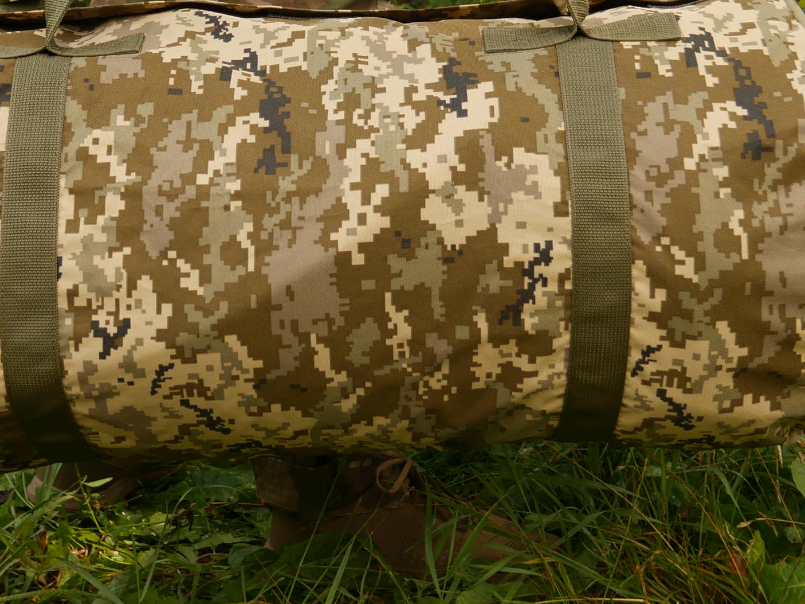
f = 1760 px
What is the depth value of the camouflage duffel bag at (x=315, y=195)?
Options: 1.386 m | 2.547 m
1.386 m
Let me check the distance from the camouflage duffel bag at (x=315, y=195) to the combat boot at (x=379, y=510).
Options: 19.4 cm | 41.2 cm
41.2 cm
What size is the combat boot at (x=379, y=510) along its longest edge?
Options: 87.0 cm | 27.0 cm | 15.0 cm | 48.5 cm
27.0 cm
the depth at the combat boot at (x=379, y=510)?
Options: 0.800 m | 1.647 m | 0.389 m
1.647 m
